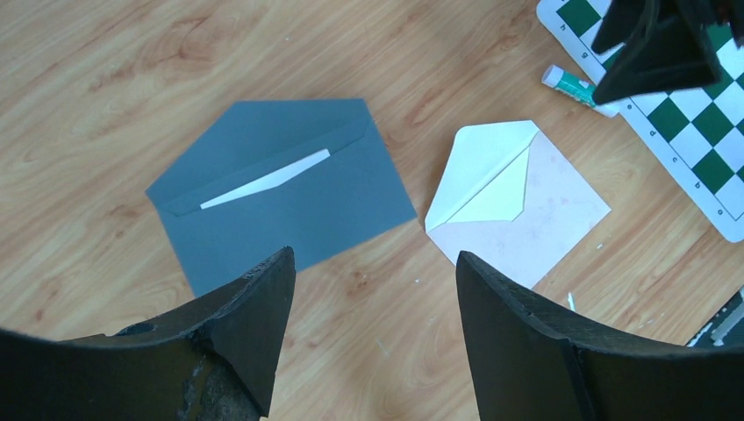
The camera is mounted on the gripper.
Prompt: Not the length, the width: how wide is the grey envelope?
Response: 221 mm

